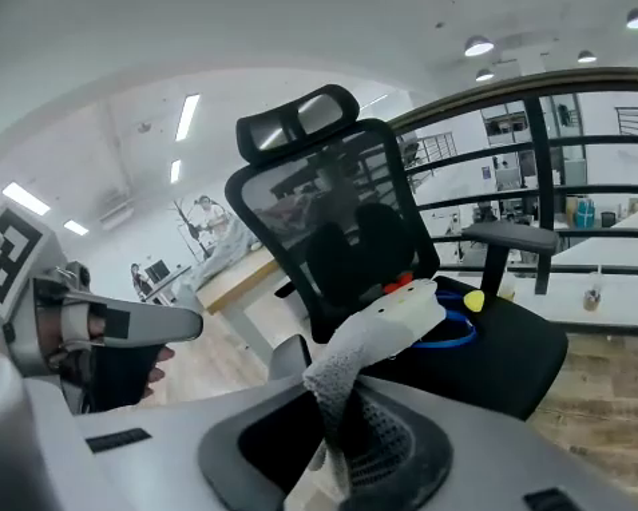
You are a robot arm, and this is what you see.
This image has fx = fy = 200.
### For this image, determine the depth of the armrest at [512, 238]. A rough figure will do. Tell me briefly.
13in or so.

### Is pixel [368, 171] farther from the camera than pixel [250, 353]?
No.

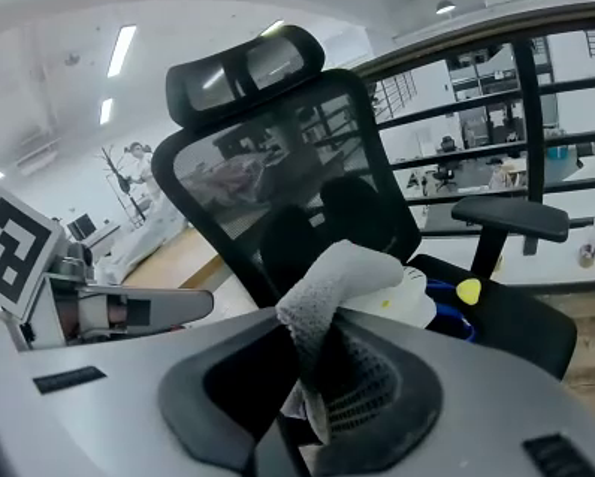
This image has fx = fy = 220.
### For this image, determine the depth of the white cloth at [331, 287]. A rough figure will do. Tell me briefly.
4in or so.

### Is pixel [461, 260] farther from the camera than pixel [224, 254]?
Yes.

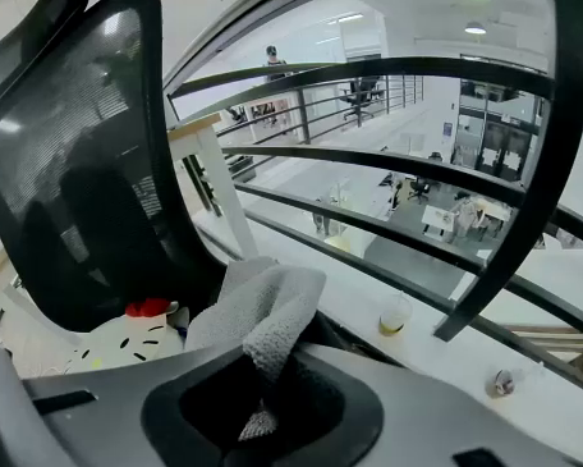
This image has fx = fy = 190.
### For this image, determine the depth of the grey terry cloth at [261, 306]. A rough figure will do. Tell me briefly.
5in or so.

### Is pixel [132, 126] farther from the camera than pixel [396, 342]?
No.

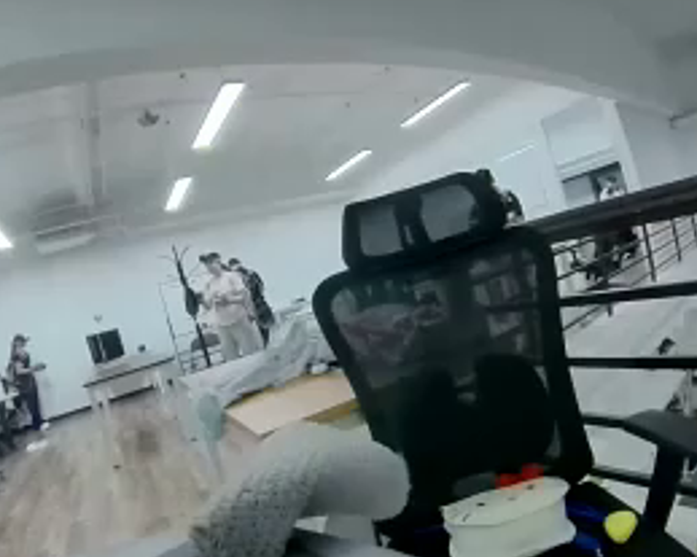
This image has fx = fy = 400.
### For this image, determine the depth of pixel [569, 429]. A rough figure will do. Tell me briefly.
31in or so.

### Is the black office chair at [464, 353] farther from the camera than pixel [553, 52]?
No.

